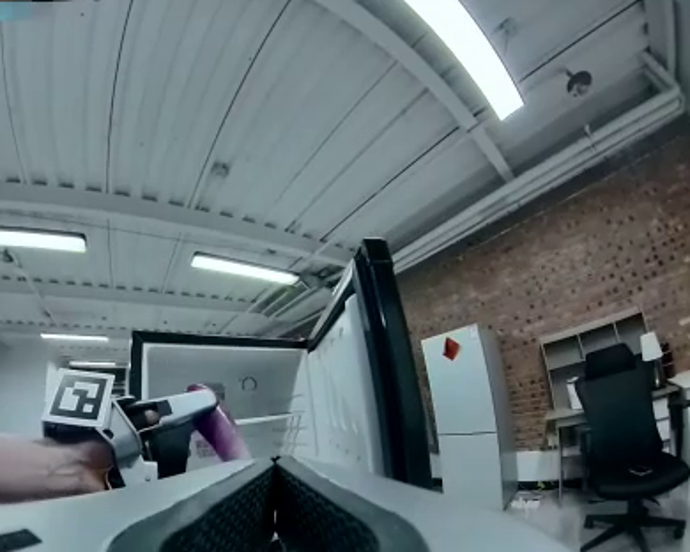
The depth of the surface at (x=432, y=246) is 296.3 cm.
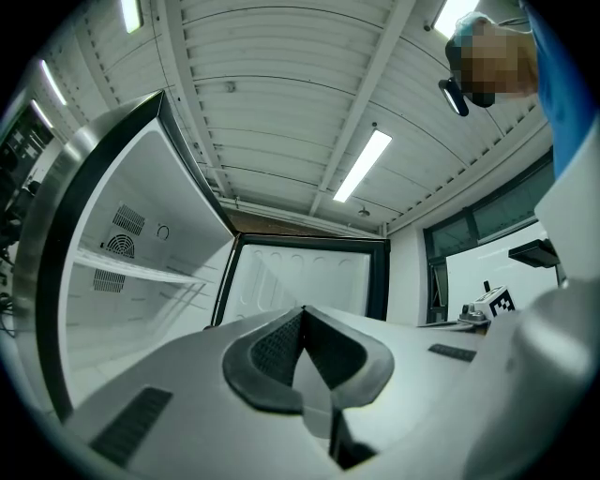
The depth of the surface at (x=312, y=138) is 159.7 cm.
